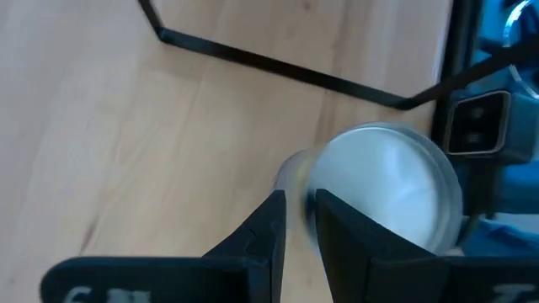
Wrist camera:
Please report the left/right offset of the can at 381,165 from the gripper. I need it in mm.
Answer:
Right by 36 millimeters
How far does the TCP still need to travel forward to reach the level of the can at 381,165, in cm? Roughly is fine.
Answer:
1 centimeter
